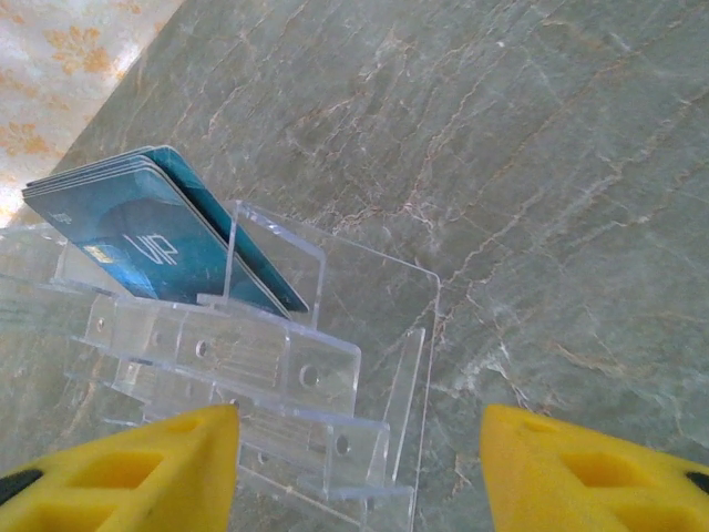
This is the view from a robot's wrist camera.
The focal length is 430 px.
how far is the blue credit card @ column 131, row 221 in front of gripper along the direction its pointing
Around 0.037m.
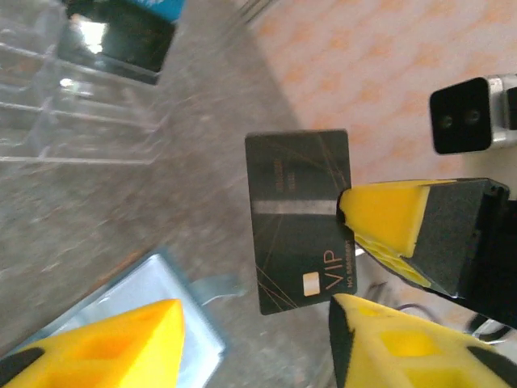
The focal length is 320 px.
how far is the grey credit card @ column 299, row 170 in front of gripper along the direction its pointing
Around 0.071m.
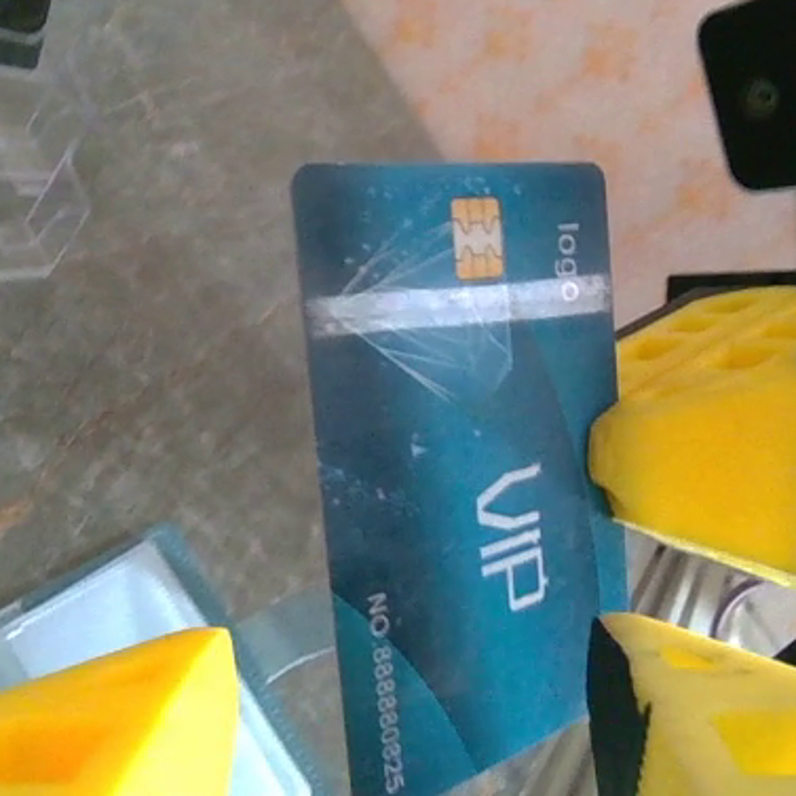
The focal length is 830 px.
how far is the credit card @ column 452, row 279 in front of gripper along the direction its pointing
Around 0.034m.
